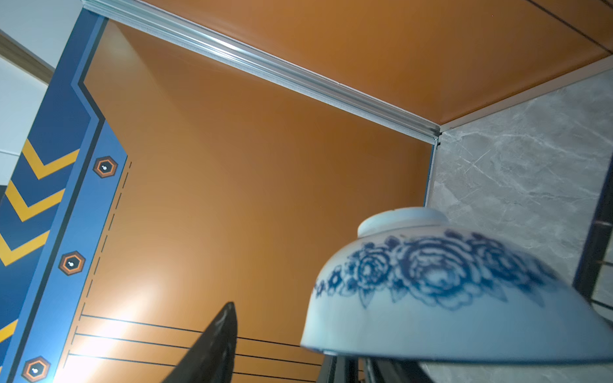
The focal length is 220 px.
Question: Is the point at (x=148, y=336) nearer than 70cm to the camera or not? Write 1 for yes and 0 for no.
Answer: 1

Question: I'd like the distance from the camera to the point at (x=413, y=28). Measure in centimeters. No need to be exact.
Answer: Approx. 40cm

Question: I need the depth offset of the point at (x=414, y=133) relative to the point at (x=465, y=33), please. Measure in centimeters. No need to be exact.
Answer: Approx. 29cm

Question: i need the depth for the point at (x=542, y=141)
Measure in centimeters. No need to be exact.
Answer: Approx. 41cm

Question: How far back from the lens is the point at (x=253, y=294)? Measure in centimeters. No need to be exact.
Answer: Approx. 54cm

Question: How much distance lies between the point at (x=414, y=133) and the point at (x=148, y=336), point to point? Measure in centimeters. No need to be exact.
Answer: Approx. 84cm

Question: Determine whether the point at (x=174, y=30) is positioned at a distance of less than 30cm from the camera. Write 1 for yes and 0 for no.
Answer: 0

